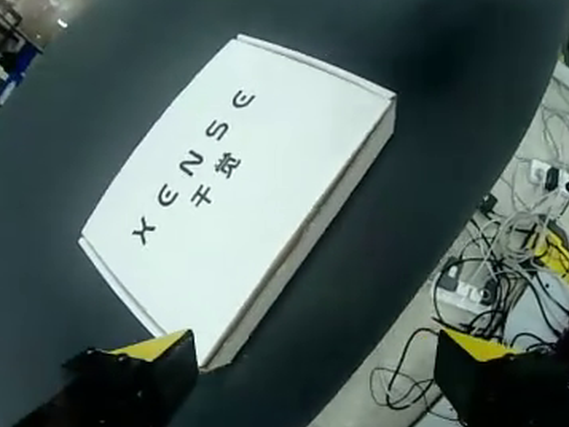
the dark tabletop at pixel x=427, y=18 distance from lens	25.2 cm
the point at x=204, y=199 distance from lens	19.8 cm
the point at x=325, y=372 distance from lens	19.1 cm
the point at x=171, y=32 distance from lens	33.9 cm
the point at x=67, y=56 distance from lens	41.3 cm
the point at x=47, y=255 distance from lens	28.8 cm
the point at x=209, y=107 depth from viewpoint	22.1 cm
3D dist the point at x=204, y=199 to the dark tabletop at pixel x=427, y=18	25.3 cm
